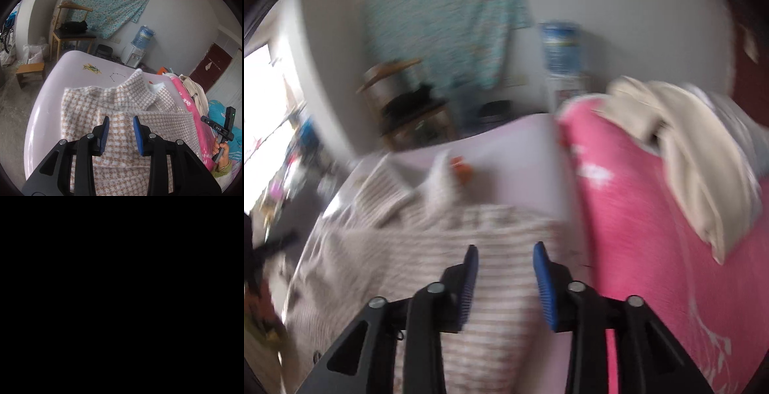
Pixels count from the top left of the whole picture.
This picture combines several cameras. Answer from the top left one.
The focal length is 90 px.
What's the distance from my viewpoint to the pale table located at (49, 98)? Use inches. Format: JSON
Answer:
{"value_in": 6.6}
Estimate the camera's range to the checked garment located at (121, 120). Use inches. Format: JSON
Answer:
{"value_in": 7.4}
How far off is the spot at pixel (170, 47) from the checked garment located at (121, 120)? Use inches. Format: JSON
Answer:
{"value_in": 83.0}
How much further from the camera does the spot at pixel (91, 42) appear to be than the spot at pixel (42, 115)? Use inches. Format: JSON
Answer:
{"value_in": 25.9}
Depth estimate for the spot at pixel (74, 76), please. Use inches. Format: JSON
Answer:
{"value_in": 9.4}
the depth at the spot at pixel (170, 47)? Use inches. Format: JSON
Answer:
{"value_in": 64.1}
